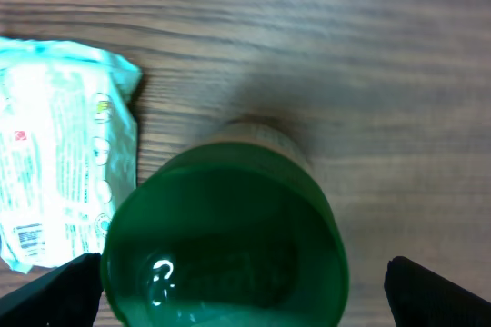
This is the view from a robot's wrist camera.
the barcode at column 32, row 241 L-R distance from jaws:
11.1 cm left
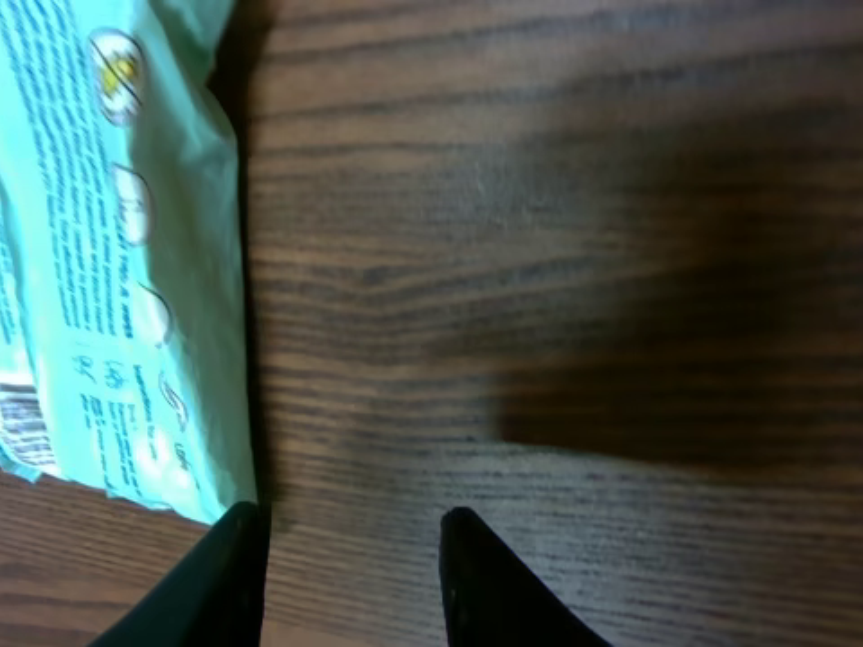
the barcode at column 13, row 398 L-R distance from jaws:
7.7 cm left
